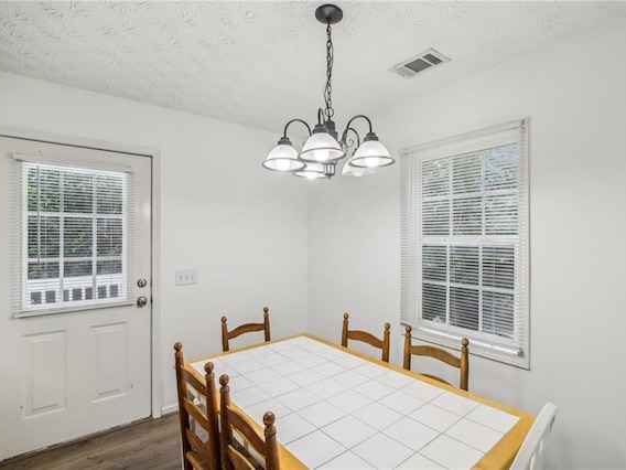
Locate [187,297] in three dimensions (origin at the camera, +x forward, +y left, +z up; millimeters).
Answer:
(2877, 1047, -523)

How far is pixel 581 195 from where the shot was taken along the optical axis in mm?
1693

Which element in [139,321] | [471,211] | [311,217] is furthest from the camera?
[311,217]

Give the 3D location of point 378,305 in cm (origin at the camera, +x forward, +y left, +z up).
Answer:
(280, -55, -58)

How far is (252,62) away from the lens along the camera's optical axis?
2.03 metres

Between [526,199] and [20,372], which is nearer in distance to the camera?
[526,199]

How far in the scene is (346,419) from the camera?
51.0 inches

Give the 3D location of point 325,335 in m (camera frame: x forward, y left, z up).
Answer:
(3.35, -0.13, -1.00)

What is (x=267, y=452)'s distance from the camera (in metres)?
0.93

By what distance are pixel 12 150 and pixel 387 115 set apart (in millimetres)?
2629

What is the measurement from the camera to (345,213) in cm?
313

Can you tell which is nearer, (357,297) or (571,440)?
(571,440)

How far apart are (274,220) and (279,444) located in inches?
95.0

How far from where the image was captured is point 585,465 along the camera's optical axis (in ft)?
5.42

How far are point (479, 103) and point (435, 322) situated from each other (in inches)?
59.7

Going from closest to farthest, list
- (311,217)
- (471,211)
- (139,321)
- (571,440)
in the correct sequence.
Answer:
(571,440), (471,211), (139,321), (311,217)

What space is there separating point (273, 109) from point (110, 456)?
8.97 feet

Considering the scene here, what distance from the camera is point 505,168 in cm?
201

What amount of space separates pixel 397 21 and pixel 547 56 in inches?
36.1

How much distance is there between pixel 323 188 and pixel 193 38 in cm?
186

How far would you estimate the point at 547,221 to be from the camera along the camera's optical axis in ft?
5.95

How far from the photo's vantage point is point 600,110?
1.63 m

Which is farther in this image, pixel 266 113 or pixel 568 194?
pixel 266 113
